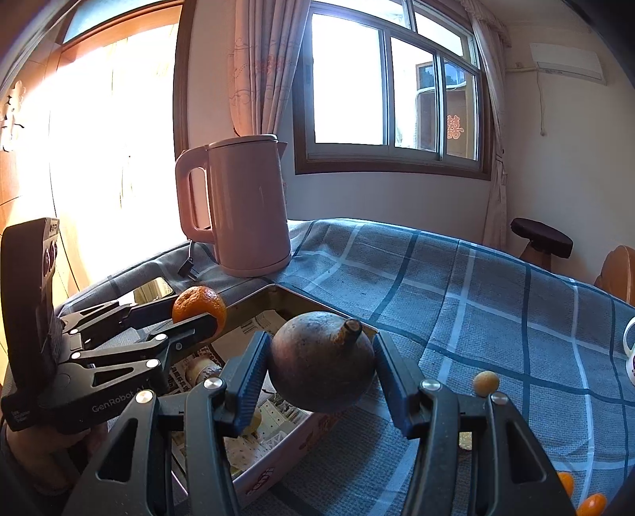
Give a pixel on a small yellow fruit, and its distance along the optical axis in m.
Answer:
[484,382], 0.173 m

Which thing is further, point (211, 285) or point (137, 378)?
point (211, 285)

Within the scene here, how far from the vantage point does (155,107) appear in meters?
0.701

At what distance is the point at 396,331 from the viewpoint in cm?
26.8

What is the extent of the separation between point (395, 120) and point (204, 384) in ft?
5.346

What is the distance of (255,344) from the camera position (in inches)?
4.02

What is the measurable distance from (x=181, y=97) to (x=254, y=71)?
0.334m

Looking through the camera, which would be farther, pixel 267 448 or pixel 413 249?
pixel 413 249

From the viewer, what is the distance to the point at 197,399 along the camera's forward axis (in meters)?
0.063

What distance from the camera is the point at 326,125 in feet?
3.710

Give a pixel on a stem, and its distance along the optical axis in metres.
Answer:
(348,333), 0.091 metres

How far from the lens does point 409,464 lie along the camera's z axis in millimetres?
131

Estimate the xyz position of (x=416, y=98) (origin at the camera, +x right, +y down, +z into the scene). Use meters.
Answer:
(0.664, -1.206, 1.263)

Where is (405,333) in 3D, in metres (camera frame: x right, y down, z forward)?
(0.099, 0.069, 0.263)

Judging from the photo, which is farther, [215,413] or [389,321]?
[389,321]

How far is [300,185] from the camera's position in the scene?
1125mm

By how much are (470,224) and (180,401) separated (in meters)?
2.318

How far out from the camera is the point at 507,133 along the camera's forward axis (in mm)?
1482

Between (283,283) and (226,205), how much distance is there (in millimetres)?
157
